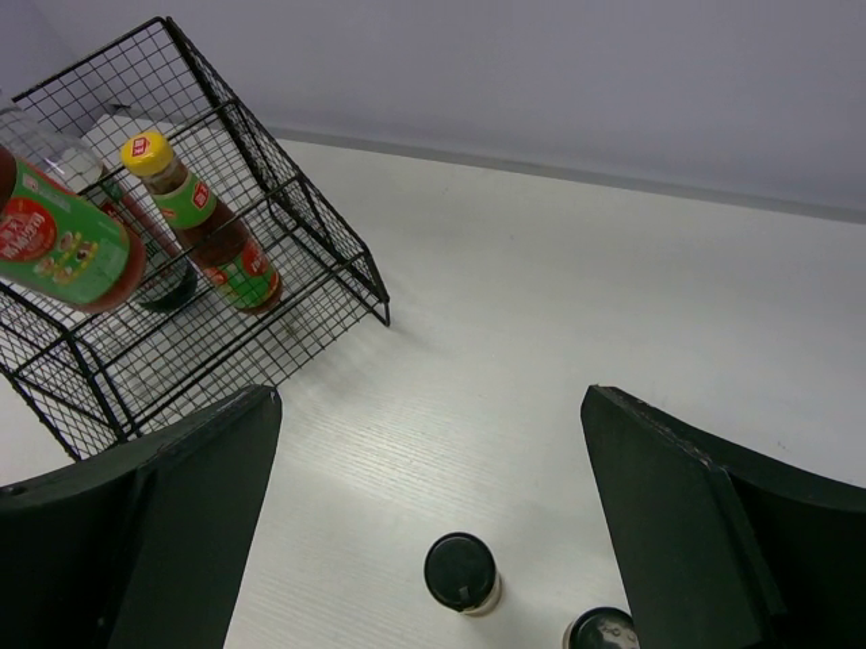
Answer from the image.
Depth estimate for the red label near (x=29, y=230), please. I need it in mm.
283 millimetres
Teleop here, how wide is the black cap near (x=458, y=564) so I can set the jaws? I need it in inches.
1.5 inches
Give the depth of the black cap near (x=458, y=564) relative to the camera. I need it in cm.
29.9 centimetres
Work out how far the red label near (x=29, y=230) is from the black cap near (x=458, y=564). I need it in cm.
29.7 centimetres
